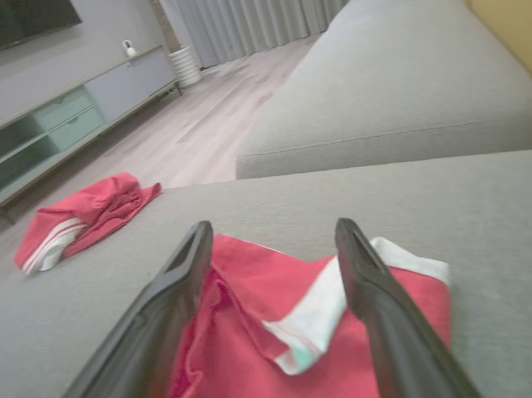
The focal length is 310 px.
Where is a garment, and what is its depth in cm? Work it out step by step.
Pixel: (71, 224)
Endpoints: (71, 195), (97, 240)
Size in pixels = √((97 - 71)² + (240 - 195)²) = 52 px
Real size ≈ 7.9 cm
Depth = focal length × real size / size in pixels = 310 × 7.9 / 52 = 47.1 cm
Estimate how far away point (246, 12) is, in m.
3.50
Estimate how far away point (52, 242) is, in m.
0.43
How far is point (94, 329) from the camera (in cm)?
30.0
